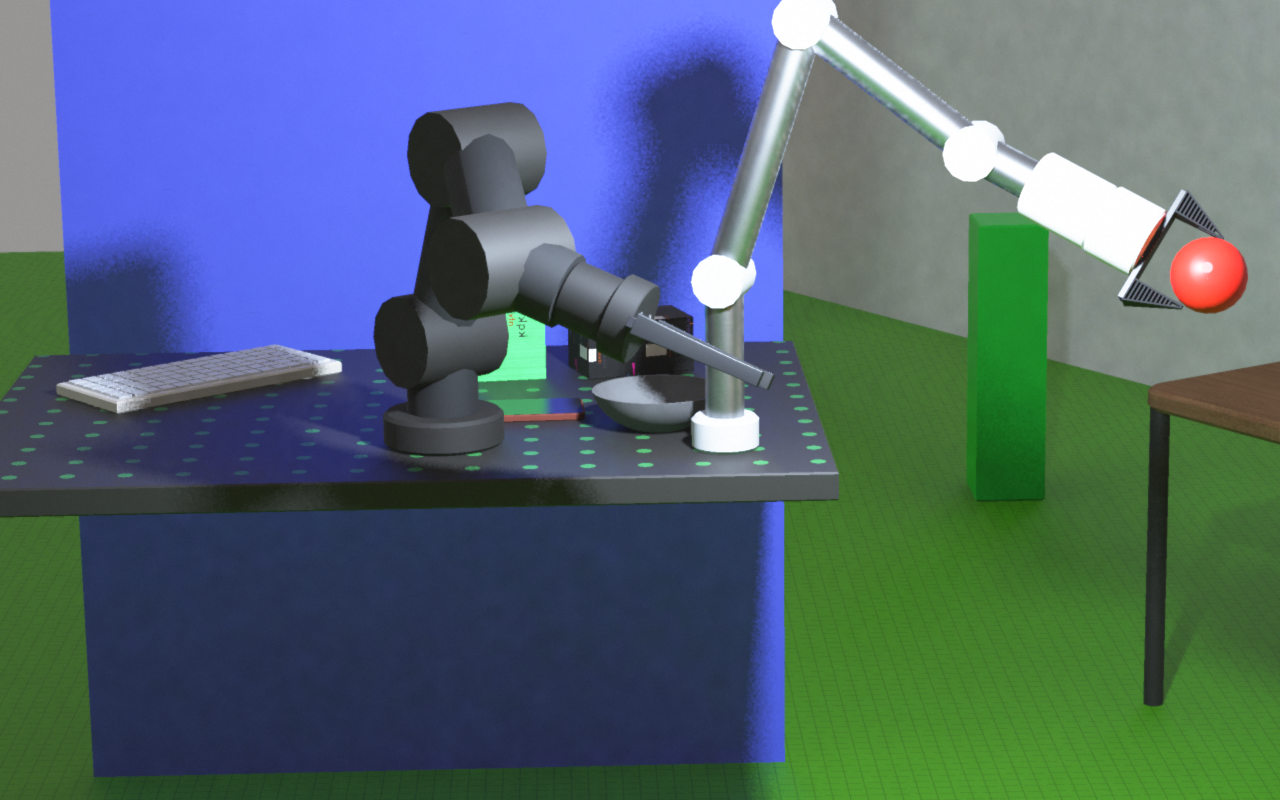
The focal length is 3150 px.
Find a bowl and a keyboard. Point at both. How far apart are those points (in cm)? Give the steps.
Bowl: at (652, 401), depth ≈ 343.2 cm
Keyboard: at (197, 378), depth ≈ 356.6 cm
Gap across the image ≈ 51.5 cm
Depth gap = 356.6 - 343.2 = 13.4 cm
Straight-line distance = √(gap across the image² + depth gap²) = √(51.5² + 13.4²) = 53.2 cm
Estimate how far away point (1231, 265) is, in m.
3.067
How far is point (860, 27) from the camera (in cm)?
708.9
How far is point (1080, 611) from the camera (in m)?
4.918
